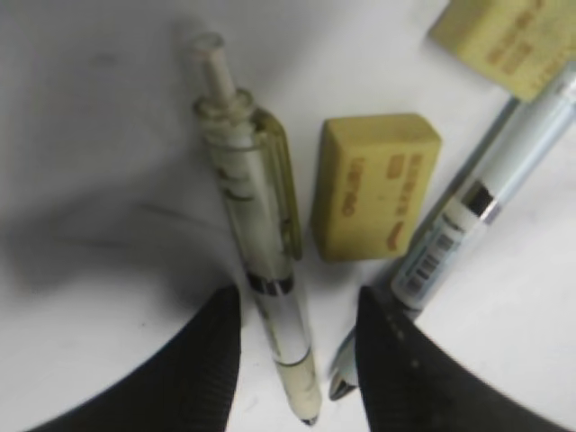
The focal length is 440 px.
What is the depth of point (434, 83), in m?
0.089
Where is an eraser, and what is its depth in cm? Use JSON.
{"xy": [373, 184], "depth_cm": 8.7}
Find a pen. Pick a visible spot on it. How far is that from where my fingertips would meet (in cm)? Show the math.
Where the fingertips would meet: pixel (298, 330), depth ≈ 12.0 cm
Pen: pixel (258, 261), depth ≈ 9.9 cm
Forward = object depth - fingertip depth = 9.9 - 12.0 = -2.1 cm
Right of the fingertips ≈ -0.9 cm
Down from the fingertips ≈ -2.1 cm
Total distance = sqrt(forward^2 + right^2 + down^2) = sqrt((-2.1)^2 + (-0.9)^2 + (-2.1)^2) = 3.1 cm
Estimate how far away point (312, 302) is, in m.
0.127
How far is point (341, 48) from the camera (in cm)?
8.0
